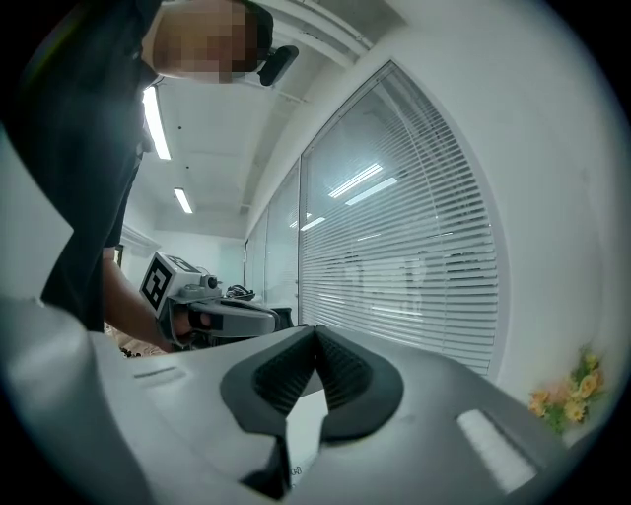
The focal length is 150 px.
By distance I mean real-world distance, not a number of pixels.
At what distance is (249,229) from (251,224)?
283 mm

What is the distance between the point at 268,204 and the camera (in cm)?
224.1

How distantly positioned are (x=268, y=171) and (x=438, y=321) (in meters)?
3.038

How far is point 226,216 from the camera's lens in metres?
4.367

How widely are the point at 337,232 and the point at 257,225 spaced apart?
8.116 feet

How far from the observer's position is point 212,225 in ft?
13.644

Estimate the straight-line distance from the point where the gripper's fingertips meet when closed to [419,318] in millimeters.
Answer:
485

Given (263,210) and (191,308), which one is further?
(263,210)

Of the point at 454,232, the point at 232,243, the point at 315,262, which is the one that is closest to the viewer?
the point at 454,232

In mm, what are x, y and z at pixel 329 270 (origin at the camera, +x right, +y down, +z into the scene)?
(72, 102, 833)

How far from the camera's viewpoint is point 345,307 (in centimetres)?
70.6

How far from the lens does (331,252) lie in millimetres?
831

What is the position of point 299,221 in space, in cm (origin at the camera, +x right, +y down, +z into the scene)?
(-14.4, -25.4, 119.5)

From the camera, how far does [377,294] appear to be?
0.564m

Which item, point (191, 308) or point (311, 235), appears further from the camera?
point (311, 235)

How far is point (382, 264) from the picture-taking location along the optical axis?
0.559 m

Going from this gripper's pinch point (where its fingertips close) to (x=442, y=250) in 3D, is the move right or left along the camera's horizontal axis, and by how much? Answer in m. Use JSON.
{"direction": "right", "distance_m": 0.386}

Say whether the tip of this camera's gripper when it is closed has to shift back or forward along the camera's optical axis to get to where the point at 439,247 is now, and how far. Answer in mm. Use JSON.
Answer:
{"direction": "forward", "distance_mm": 277}

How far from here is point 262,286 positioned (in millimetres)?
2147

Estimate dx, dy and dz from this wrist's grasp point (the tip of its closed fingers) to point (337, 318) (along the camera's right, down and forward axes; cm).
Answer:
(11.5, 29.0, 63.5)

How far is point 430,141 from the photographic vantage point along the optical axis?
387 millimetres

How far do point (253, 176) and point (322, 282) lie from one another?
3.171 meters

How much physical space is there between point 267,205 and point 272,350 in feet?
8.071

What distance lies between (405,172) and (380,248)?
0.315 metres

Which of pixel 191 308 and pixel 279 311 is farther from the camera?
pixel 279 311

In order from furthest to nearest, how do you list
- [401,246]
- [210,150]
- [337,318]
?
[210,150], [337,318], [401,246]

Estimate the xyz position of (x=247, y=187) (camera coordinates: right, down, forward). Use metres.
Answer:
(-1.710, -1.605, 3.347)
